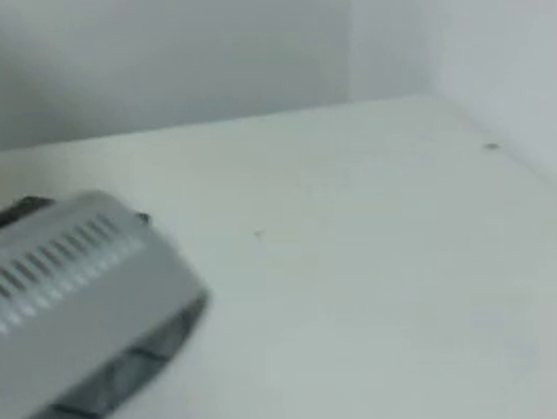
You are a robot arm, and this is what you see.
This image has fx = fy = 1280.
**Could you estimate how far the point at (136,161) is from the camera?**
about 1.173m

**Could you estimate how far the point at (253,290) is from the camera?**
about 0.933m

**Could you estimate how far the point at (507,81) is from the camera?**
about 1.090m

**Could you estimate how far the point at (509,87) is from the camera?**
about 1.087m

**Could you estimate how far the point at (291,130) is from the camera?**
about 1.216m

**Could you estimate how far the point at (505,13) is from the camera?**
about 1.076m

